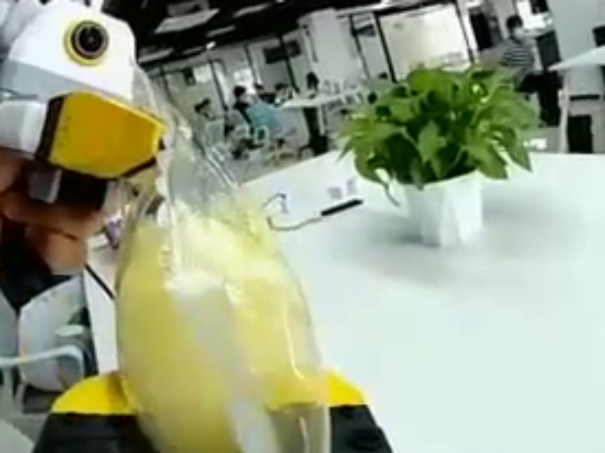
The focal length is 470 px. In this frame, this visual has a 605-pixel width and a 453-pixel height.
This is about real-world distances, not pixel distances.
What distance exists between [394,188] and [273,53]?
16.795 ft

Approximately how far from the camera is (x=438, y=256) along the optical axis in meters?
0.81

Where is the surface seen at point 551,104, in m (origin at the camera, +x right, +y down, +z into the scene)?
(2.569, -1.103, 4.096)

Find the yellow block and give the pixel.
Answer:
(203, 350)

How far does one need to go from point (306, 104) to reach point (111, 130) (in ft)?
18.73

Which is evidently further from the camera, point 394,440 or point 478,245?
point 478,245

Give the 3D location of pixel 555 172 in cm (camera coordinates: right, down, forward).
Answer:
(61.6, -10.4, 99.4)

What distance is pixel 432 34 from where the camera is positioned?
5493 millimetres

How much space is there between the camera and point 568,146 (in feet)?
11.05

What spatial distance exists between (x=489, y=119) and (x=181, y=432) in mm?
767

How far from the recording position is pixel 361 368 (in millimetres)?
571

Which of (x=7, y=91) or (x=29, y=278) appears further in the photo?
(x=29, y=278)

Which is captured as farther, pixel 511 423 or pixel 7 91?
pixel 511 423

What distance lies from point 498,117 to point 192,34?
18.520ft

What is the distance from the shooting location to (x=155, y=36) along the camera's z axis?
5387 millimetres

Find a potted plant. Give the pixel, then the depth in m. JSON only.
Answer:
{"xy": [445, 152], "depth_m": 0.751}

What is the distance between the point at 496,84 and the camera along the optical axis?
2.415 ft

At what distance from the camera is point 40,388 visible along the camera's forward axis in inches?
48.63

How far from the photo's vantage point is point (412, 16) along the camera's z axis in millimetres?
5533
